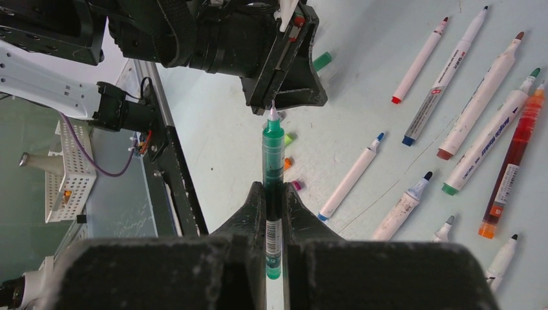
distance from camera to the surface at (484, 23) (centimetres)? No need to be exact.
Around 24 centimetres.
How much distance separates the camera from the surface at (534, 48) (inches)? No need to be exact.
8 inches from the camera.
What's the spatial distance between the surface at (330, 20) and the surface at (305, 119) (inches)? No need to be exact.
About 5 inches, straight-line.
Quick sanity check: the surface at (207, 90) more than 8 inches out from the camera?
yes
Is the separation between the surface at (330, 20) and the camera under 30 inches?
yes
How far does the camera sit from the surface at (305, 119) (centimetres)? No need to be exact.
Depth: 35 centimetres.
